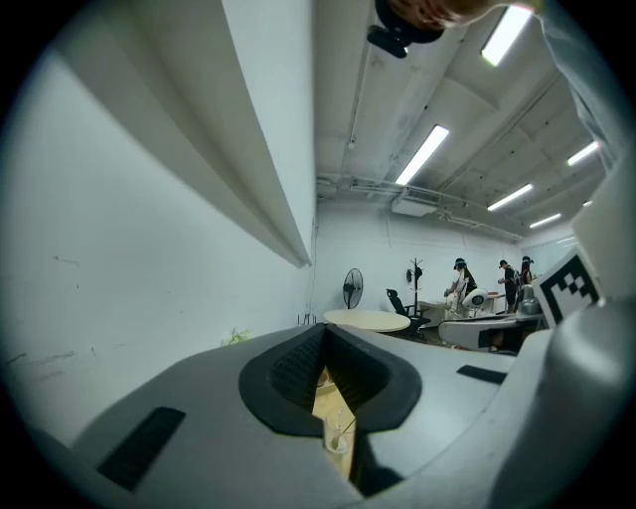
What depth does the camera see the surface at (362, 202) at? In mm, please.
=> Somewhere near 3503 mm.
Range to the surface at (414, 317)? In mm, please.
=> It's about 2488 mm away.
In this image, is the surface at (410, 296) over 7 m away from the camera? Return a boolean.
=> false
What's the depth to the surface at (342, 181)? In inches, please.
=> 106.4 in.
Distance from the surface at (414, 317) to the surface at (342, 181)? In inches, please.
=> Just about 117.9 in.
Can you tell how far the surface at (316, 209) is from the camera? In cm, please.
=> Its depth is about 319.5 cm.
